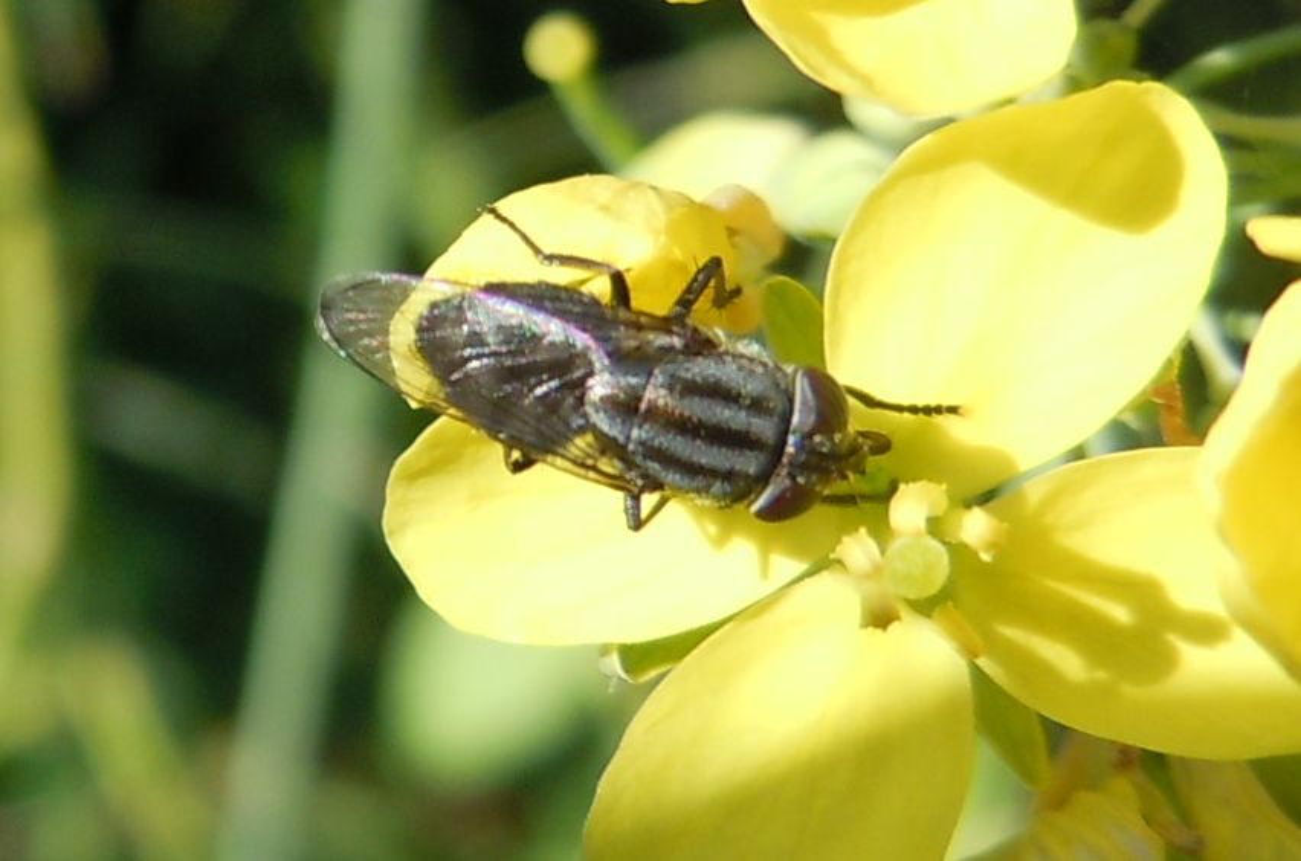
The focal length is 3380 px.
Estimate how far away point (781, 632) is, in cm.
5.3
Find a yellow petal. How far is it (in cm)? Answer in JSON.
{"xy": [576, 550], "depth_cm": 5.3}
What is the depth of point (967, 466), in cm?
5.3
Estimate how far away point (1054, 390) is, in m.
0.051
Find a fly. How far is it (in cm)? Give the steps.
Location: (610, 385)
Opposite edges: (321, 303), (953, 412)
Apparent size = √((953 − 321)² + (412 − 303)²) = 641 px
Real size ≈ 1.0 cm
Distance = focal length × real size ÷ apparent size = 3380 × 1.0 ÷ 641 = 5.3 cm
